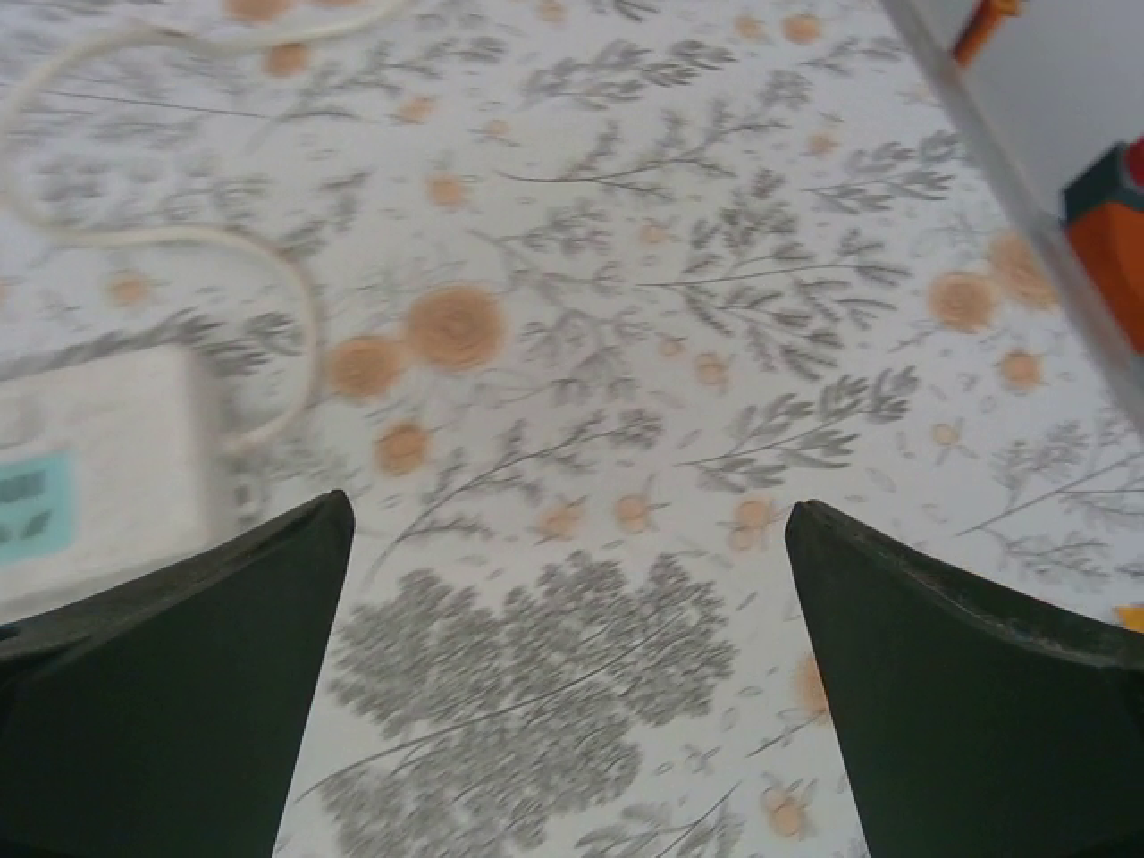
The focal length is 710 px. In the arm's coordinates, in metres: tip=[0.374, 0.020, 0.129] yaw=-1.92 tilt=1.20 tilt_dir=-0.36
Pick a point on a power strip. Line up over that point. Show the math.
Power strip: at (117, 490)
Spot straight below the gripper: (563, 583)
Gap right in the picture ≈ -0.151 m
Gap up in the picture ≈ 0.025 m
Picture right, in the arm's axes = (cos(yaw), sin(yaw)) = (cos(-1.92), sin(-1.92)) = (-0.342, -0.940)
Picture up, in the arm's axes = (-sin(yaw), cos(yaw)) = (0.940, -0.342)
Move = gap right * picture right + gap up * picture up = -0.151 * (-0.342, -0.940) + 0.025 * (0.940, -0.342) = (0.075, 0.133) m
Goal = tip + move = (0.374, 0.020) + (0.075, 0.133) = (0.449, 0.153) m
Distance to move = sqrt(0.075^2 + 0.133^2) = 0.153 m
Lined up before moving (within 0.02 m)? 0.153 >= 0.02, so no
